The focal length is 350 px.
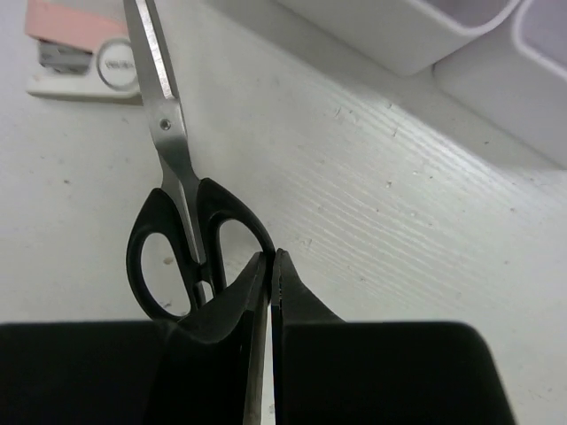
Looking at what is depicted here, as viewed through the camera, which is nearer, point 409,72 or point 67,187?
point 409,72

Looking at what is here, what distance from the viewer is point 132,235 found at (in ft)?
0.471

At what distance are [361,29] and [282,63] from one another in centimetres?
4.4

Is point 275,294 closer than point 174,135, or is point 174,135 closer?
point 275,294

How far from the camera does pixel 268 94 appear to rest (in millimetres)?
174

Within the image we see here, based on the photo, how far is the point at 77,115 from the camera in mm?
182

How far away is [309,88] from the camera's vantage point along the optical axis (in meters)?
0.172

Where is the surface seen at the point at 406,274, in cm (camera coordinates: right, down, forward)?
(6.5, 3.2, 18.7)

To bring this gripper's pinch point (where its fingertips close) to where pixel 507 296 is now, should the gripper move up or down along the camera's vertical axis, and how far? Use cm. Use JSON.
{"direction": "down", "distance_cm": 2.4}

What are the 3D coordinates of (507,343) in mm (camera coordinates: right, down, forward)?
(123, 71, 191)

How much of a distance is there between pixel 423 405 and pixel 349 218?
15.7cm

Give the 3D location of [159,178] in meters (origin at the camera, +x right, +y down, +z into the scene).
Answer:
(-0.067, -0.019, 0.186)

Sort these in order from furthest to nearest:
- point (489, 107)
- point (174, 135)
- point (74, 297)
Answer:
1. point (74, 297)
2. point (489, 107)
3. point (174, 135)

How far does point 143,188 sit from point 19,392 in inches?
6.65

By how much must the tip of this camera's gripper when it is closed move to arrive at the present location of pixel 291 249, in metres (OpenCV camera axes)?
(0.009, -0.001, 0.040)

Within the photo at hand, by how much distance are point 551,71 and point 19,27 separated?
0.760ft

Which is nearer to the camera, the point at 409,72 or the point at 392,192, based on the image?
the point at 409,72

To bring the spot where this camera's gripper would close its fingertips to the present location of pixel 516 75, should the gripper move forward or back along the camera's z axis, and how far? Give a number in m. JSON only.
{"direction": "back", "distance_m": 0.034}

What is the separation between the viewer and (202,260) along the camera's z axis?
0.144 meters

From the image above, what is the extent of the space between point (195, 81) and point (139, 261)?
9.3cm

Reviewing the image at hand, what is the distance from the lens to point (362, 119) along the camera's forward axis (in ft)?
0.568

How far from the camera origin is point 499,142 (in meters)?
0.171

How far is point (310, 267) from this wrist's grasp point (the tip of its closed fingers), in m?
0.046

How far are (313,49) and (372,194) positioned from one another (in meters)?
0.077

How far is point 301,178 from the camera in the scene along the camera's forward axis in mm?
181

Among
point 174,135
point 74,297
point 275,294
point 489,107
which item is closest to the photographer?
point 275,294

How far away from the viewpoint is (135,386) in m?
0.030
